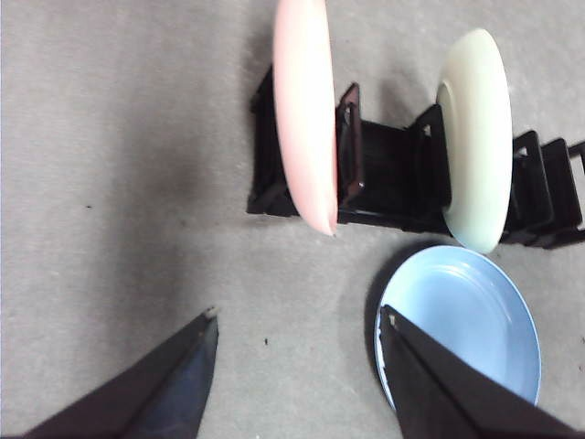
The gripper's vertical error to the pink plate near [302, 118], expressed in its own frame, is forty-one millimetres up.
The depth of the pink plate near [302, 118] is two hundred forty-seven millimetres.
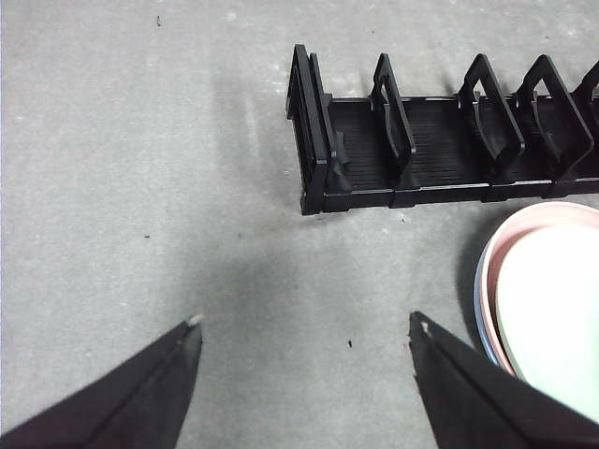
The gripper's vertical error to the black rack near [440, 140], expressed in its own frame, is two millimetres up.
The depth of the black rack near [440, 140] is four hundred twenty-one millimetres.
